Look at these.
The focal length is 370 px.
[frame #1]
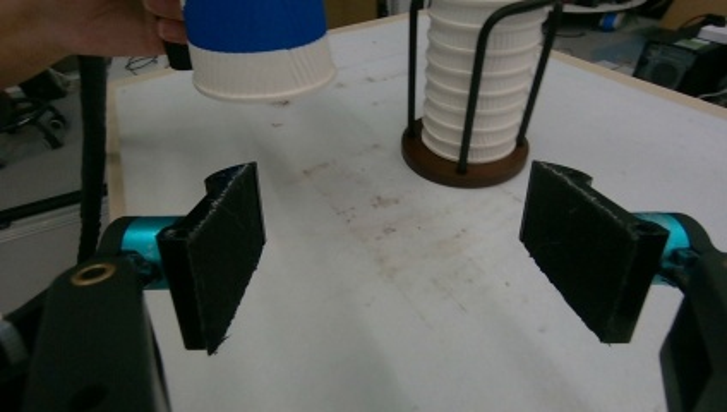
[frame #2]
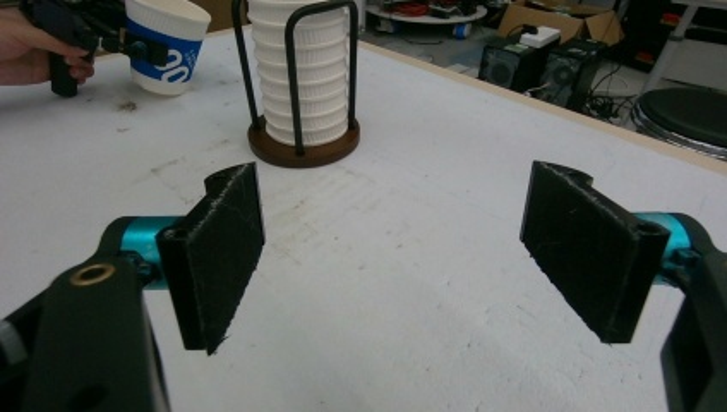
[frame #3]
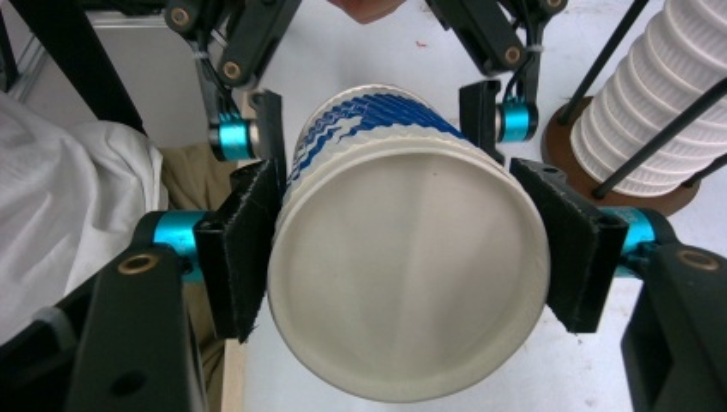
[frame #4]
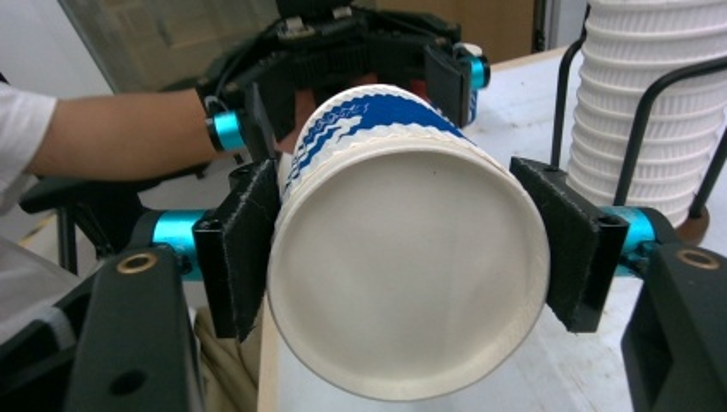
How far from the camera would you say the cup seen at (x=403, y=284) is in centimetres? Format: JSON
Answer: {"estimate_cm": 7.8}
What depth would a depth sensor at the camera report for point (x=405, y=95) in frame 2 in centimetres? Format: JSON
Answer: {"estimate_cm": 45.0}
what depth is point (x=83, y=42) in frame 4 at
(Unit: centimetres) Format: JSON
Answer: {"estimate_cm": 199.7}
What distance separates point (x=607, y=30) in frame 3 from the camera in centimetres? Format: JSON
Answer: {"estimate_cm": 34.8}
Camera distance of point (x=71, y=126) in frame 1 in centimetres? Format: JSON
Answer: {"estimate_cm": 168.7}
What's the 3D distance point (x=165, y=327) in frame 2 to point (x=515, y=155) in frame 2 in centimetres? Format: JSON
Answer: {"estimate_cm": 31.4}
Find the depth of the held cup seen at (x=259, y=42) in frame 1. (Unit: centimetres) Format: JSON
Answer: {"estimate_cm": 16.6}
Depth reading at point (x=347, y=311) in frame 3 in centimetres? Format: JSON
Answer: {"estimate_cm": 8.1}
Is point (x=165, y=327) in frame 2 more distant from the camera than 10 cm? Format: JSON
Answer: {"estimate": true}
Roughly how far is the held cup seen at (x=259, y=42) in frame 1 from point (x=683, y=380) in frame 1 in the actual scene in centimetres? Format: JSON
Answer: {"estimate_cm": 17.8}
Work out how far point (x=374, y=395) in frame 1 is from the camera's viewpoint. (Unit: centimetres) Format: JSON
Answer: {"estimate_cm": 17.8}
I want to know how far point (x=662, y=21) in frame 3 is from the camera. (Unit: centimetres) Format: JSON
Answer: {"estimate_cm": 18.9}
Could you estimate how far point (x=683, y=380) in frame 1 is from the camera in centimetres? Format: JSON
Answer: {"estimate_cm": 6.5}
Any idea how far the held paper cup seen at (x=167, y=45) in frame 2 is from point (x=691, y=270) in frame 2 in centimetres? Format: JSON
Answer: {"estimate_cm": 44.8}
